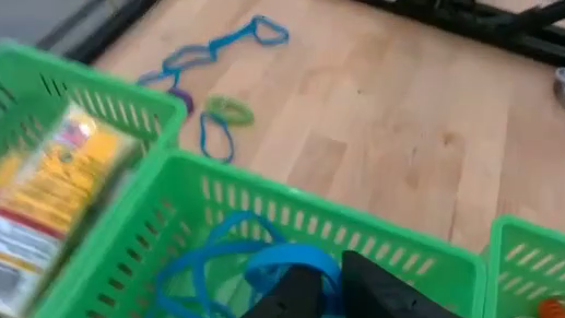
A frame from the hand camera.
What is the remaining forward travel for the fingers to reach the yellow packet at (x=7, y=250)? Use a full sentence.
In the pointing direction, the distance still to close between the jaws and the yellow packet at (x=7, y=250) is 0.021 meters.

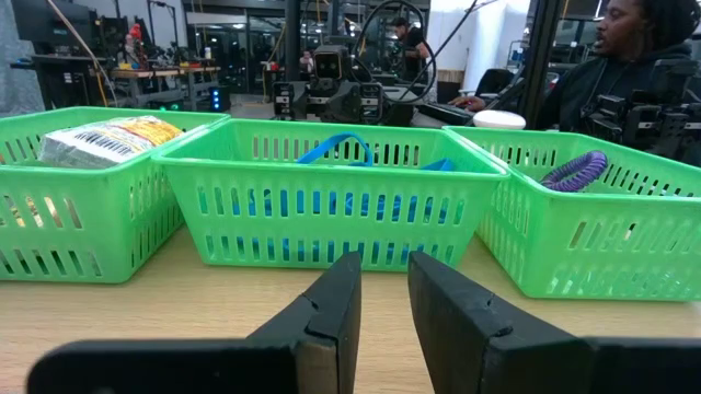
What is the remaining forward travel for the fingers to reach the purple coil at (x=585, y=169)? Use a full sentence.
In the pointing direction, the distance still to close between the jaws and the purple coil at (x=585, y=169) is 0.138 meters.

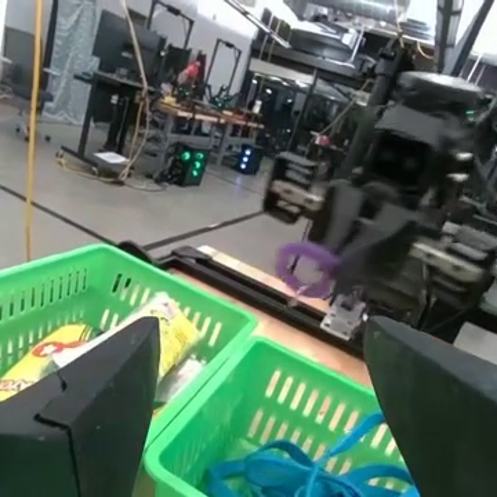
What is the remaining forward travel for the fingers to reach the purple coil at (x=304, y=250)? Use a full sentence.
In the pointing direction, the distance still to close between the jaws and the purple coil at (x=304, y=250) is 0.190 meters.

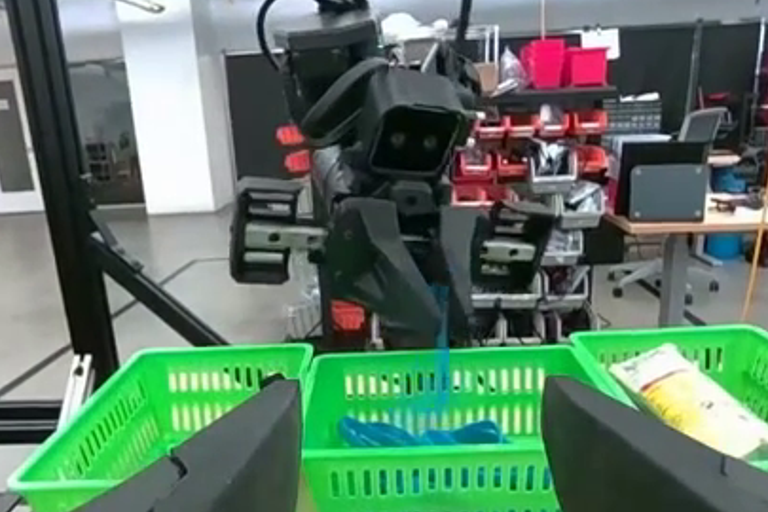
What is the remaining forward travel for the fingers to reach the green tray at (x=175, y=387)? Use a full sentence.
In the pointing direction, the distance still to close between the jaws and the green tray at (x=175, y=387) is 0.244 meters.

